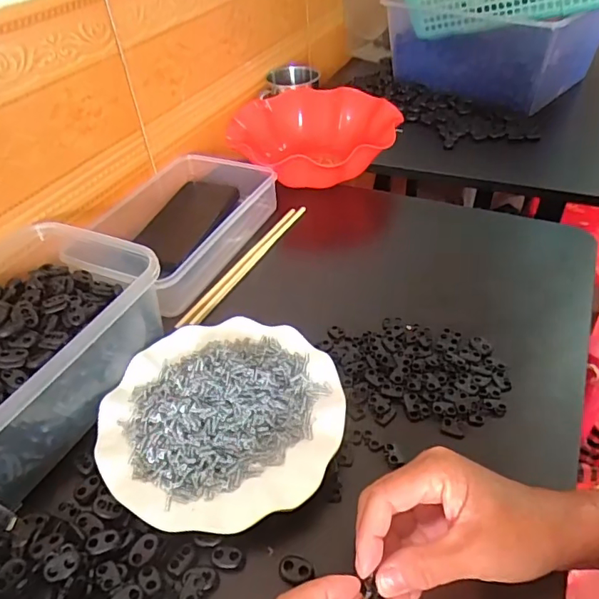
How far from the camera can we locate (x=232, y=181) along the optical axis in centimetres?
65.8

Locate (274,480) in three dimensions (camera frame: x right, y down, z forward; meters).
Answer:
(-0.017, 0.127, 0.350)

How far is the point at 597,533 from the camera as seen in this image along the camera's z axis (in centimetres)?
27.4

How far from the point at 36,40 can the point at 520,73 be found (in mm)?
633

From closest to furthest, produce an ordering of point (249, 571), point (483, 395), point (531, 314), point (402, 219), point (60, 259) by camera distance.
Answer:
1. point (249, 571)
2. point (483, 395)
3. point (531, 314)
4. point (60, 259)
5. point (402, 219)

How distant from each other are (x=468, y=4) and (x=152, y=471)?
75.2cm

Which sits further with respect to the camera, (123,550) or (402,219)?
(402,219)

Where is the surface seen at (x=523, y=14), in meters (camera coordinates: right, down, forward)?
(0.304, -0.388, 0.682)

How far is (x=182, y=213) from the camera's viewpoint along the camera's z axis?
672mm

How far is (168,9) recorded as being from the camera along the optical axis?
0.59 meters

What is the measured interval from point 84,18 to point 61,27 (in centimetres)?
3.3

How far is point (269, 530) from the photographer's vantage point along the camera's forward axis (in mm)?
336

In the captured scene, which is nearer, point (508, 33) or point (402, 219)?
point (402, 219)

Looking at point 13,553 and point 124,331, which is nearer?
point 13,553

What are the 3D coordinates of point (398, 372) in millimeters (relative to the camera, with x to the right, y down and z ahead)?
(83, 61, 421)

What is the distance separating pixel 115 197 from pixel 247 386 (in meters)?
0.32

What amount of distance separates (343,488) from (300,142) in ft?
1.75

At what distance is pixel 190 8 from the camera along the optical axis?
64.0 centimetres

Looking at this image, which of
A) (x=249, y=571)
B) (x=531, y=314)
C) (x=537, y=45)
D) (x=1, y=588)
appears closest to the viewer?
(x=1, y=588)

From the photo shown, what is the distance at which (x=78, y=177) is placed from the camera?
0.53 meters

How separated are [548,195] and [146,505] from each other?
57.5cm

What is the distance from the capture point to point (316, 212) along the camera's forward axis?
64.1 cm

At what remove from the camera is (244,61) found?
77.6 centimetres
